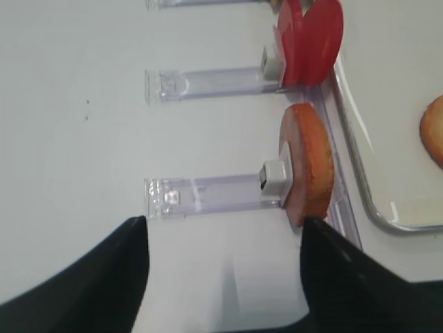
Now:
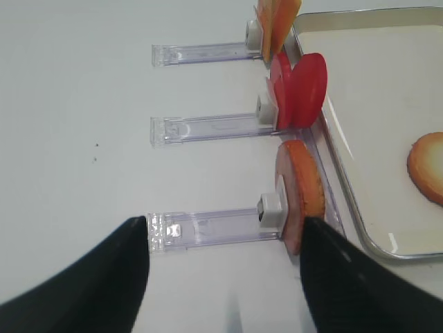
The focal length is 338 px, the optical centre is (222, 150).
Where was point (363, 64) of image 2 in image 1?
[382, 11]
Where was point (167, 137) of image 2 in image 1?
[163, 93]
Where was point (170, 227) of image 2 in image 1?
[168, 194]
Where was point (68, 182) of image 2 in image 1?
[57, 141]
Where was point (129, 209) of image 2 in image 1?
[123, 171]
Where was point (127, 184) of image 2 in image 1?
[120, 145]
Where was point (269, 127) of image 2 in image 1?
[274, 84]
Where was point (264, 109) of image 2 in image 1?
[270, 63]
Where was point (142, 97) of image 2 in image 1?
[135, 46]
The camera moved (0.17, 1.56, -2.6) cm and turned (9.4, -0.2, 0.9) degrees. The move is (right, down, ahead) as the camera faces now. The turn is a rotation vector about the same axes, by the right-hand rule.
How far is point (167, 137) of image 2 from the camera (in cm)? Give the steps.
Same point in image 1: (163, 93)
Lens distortion: small
Corrected for the turn = (163, 93) rotated by (-9.4, 0.2, -0.9) degrees = (165, 150)
Parallax in y = 150 − 137 = 13 px
Pixels from centre = 150 − 150 = 0 px
Depth = (focal length × move down − pixels from centre × move ahead) / parallax = (338 × 1.56 − 0 × (-2.6)) / 13 = (527.28 − 0) / 13 = 527.28 / 13 = 40.6 cm
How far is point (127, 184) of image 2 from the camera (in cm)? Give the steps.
Same point in image 1: (120, 145)
Lens distortion: small
Corrected for the turn = (120, 145) rotated by (-9.4, 0.2, -0.9) degrees = (120, 202)
Parallax in y = 202 − 184 = 18 px
Pixels from centre = 202 − 150 = 52 px
Depth = (focal length × move down − pixels from centre × move ahead) / parallax = (338 × 1.56 − 52 × (-2.6)) / 18 = (527.28 − (-135.2)) / 18 = 662.48 / 18 = 36.8 cm
